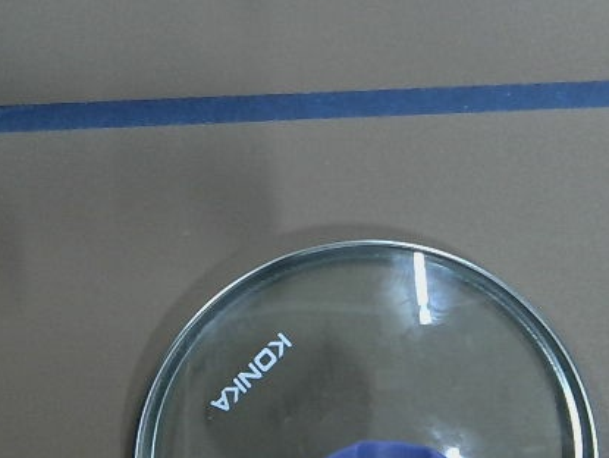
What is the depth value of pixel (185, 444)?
26.1 centimeters

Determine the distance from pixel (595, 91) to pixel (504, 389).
11.8 centimeters

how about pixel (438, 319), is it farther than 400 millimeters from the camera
no

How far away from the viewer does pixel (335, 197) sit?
25.5 centimeters

